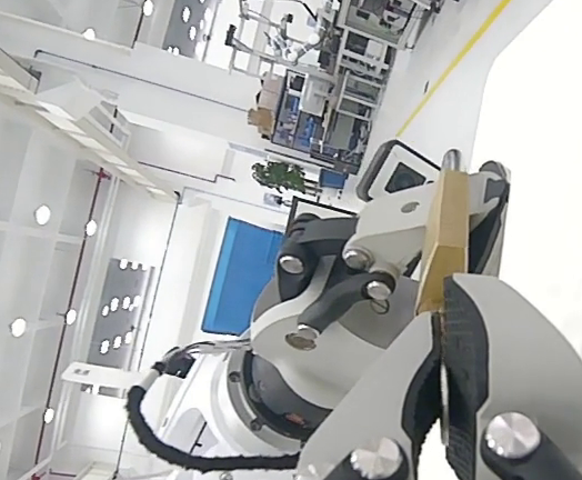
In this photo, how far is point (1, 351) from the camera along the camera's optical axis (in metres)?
5.97

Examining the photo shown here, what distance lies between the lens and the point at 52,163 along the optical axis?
6.54 m

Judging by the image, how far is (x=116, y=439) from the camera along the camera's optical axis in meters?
6.40

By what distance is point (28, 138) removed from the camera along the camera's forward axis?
20.024ft

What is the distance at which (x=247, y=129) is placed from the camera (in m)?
6.07

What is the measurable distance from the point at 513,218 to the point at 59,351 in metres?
6.93

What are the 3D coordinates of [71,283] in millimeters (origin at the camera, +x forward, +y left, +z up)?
(6814, 2469, -524)

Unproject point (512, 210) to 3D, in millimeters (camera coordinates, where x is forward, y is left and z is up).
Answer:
(438, -193, 29)

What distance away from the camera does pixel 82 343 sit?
263.23 inches

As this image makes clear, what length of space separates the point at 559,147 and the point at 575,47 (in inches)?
3.13

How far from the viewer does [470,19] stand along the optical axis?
3.67m

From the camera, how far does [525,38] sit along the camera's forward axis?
48.9 cm

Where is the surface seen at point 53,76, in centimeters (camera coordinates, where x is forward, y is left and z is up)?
(569.5, 213.3, 150.1)

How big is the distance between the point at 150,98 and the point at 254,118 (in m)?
1.02

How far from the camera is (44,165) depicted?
6.41 meters
